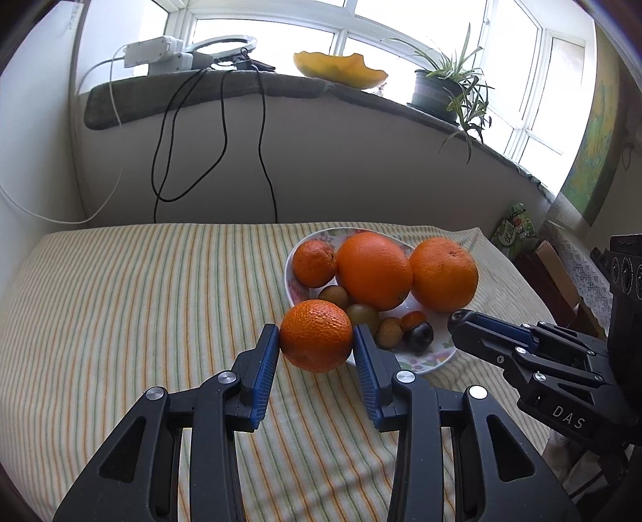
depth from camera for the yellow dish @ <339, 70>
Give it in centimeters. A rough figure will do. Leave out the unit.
32
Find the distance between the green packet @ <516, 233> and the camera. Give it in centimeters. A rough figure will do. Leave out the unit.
63
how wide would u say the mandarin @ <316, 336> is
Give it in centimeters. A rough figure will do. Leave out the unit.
3
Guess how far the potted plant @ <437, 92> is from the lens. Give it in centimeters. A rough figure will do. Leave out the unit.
41
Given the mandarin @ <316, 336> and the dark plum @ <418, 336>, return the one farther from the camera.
dark plum
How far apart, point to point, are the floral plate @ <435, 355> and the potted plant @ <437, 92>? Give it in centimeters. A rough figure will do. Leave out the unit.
56
